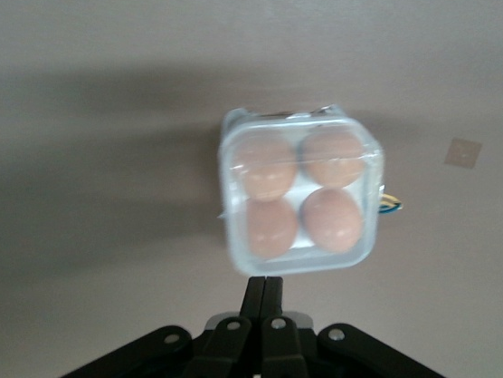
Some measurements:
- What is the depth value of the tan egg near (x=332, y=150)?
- 21.8 cm
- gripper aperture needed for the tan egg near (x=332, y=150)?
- 3.7 cm
